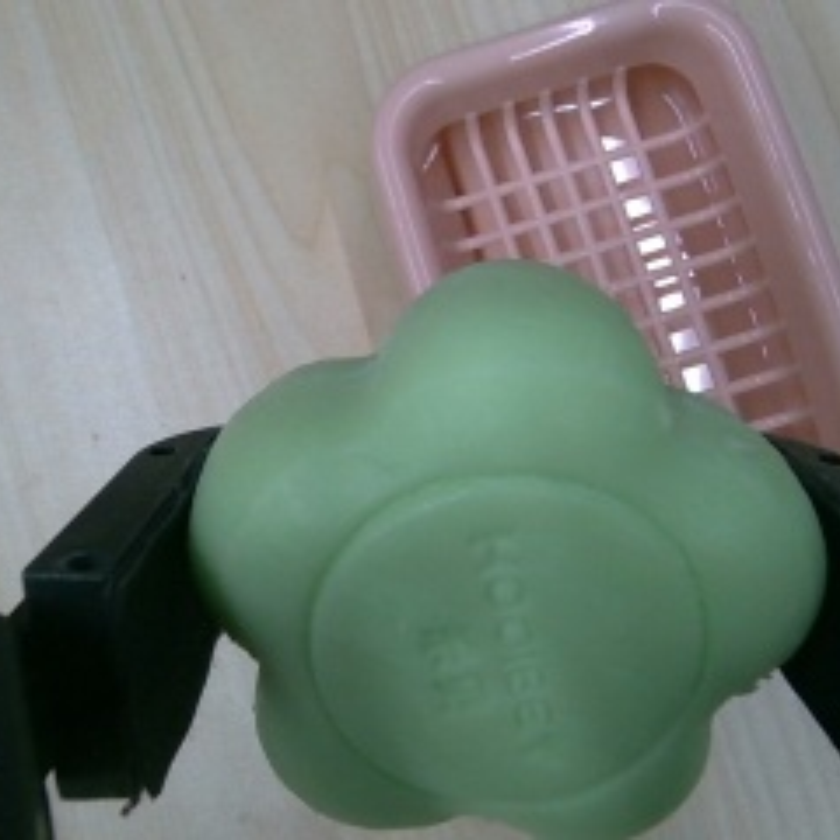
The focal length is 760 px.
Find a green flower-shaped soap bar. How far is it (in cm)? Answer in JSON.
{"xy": [509, 537], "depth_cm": 6.3}
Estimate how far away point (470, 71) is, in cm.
15.6
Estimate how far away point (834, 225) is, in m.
0.183
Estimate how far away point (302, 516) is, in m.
0.066
